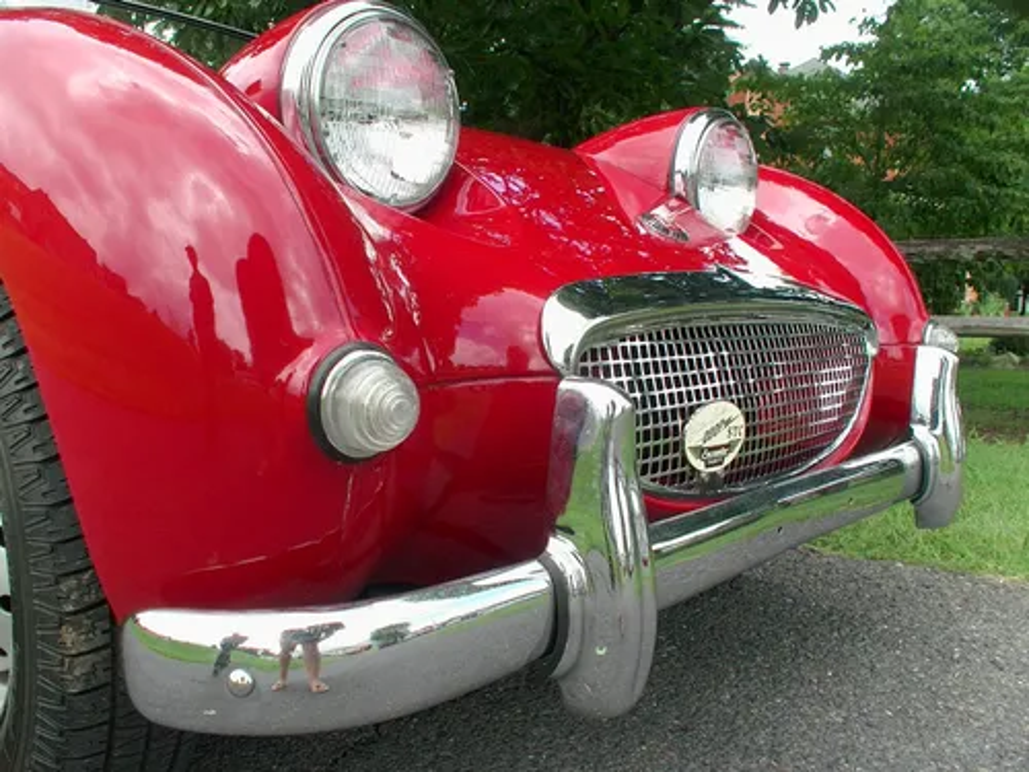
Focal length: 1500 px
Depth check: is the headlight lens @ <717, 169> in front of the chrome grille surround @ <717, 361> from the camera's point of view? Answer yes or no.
No.
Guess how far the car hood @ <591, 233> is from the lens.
208.2 cm.
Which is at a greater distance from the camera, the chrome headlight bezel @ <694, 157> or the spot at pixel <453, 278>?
The chrome headlight bezel @ <694, 157>.
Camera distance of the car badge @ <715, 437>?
192.9 cm.
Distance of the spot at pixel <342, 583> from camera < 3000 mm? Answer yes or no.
Yes.
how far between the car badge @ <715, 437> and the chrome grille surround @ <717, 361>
10.9 cm.
